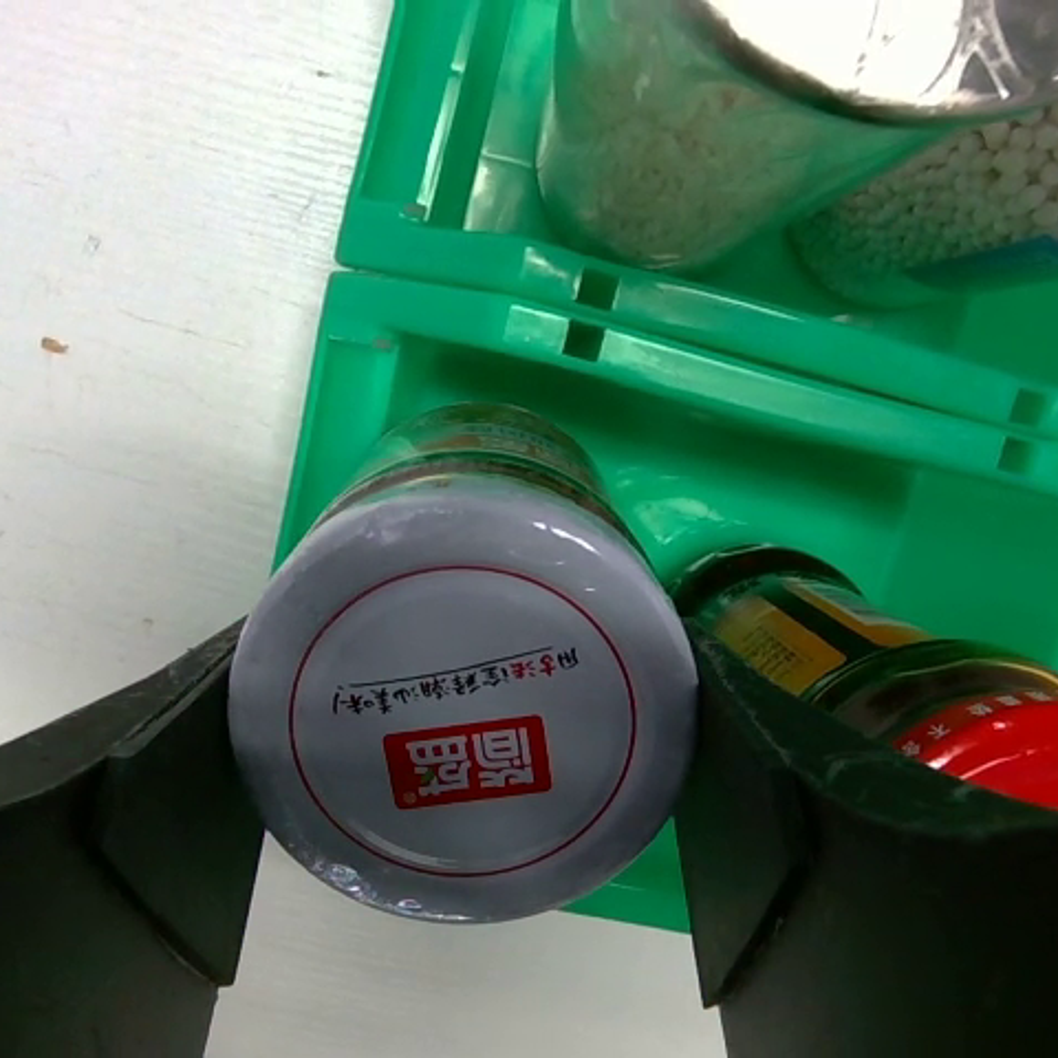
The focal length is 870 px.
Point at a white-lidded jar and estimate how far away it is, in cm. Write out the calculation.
Pixel: (466, 684)
Endpoints: (254, 796), (648, 572)
Span in pixels = √((648 − 254)² + (796 − 572)²) = 453 px
Real span ≈ 5.7 cm
Distance = focal length × real span ÷ span in pixels = 870 × 5.7 ÷ 453 = 10.9 cm
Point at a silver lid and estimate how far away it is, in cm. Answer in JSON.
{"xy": [898, 60], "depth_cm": 8.1}
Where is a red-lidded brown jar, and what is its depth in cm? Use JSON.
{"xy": [975, 710], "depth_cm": 12.6}
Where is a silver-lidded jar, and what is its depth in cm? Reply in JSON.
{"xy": [706, 122], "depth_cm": 10.7}
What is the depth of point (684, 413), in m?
0.234
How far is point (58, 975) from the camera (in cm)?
7.3
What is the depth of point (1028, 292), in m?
0.208
